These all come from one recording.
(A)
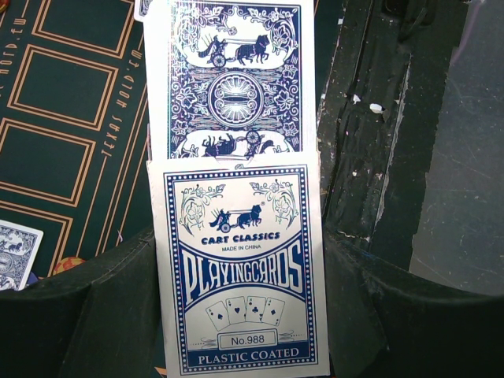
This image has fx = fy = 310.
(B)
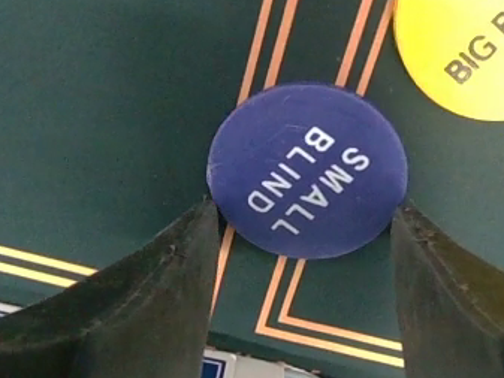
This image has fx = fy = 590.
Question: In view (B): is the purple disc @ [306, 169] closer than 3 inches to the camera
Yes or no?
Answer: no

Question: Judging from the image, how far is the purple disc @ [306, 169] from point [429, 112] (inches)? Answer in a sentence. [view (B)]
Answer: The purple disc @ [306, 169] and point [429, 112] sit about 1.3 inches from each other.

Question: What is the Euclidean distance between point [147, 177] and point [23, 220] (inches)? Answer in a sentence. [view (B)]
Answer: Point [23, 220] lies at a distance from point [147, 177] of about 1.5 inches.

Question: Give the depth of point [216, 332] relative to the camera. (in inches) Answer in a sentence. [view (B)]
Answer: Seen from the camera, point [216, 332] lies at a depth of 6.9 inches.

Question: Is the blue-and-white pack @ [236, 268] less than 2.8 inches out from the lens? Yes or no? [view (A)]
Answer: no

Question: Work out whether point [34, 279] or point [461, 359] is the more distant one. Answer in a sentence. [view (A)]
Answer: Of the pair point [34, 279] and point [461, 359], the one farther out is point [34, 279].

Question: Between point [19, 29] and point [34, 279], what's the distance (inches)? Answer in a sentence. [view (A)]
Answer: The estimated distance from point [34, 279] to point [19, 29] is 11.4 inches.

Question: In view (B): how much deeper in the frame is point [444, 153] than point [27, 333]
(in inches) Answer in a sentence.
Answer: The extra depth of point [444, 153] over point [27, 333] is 2.6 inches.

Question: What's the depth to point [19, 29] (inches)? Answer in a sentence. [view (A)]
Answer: Point [19, 29] has a depth from the camera of 14.1 inches.

